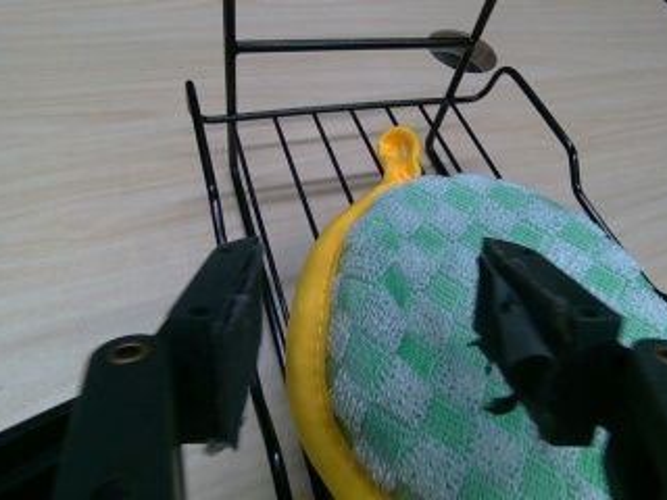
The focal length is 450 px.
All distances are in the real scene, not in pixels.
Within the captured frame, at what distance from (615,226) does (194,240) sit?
0.212 m

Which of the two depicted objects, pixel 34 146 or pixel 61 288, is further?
pixel 34 146

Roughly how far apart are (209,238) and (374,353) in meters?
0.107

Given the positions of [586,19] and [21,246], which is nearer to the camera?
[21,246]

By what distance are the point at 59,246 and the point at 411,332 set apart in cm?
14.9

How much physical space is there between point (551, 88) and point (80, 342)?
30.7cm

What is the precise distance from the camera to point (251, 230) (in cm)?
19.8

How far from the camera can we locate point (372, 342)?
0.380 ft

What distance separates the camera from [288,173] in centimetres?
22.2

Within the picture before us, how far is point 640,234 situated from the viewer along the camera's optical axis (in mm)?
237

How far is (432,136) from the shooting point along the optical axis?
0.791ft

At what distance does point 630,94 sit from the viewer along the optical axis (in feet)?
1.023

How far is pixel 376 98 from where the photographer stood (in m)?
0.265

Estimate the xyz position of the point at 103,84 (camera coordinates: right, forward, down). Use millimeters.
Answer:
(-122, 238, -88)

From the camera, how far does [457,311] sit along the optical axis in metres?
0.111

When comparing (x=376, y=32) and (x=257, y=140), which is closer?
(x=257, y=140)

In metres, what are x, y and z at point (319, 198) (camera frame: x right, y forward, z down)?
(-0.007, 0.216, -0.024)
